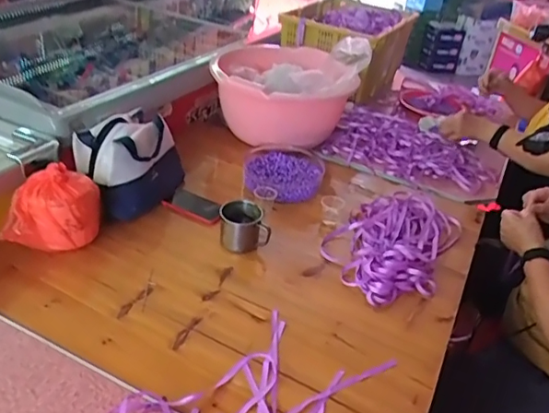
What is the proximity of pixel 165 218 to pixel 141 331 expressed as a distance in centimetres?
30.4

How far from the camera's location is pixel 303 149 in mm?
1357

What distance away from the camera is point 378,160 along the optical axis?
142.5 centimetres

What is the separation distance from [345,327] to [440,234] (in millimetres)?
366

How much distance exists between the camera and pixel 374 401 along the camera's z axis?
76.8 cm

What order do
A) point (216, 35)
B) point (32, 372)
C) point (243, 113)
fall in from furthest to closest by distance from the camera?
point (216, 35)
point (243, 113)
point (32, 372)

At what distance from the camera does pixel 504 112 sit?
6.109 feet

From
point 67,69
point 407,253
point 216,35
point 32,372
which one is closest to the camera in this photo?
point 32,372

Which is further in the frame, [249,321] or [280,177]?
[280,177]

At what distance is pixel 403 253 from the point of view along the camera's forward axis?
100.2cm

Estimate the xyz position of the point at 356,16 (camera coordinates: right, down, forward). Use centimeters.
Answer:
(31.2, -72.8, 200.4)

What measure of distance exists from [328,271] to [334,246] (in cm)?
8.4

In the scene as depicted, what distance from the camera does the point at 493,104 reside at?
1.743 meters

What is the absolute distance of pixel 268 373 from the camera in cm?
79.3

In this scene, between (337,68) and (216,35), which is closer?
(337,68)

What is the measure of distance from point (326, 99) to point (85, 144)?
1.966 ft

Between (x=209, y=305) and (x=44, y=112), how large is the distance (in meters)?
0.574

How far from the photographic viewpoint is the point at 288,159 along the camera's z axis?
132.9cm

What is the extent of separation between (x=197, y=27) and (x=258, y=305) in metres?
1.666

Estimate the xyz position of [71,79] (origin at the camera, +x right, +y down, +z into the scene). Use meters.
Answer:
(-0.654, -0.408, 1.688)

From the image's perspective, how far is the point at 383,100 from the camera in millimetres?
1794

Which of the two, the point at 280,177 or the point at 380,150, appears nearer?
the point at 280,177

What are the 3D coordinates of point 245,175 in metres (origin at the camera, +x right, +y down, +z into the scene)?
(-0.070, -0.075, 1.273)
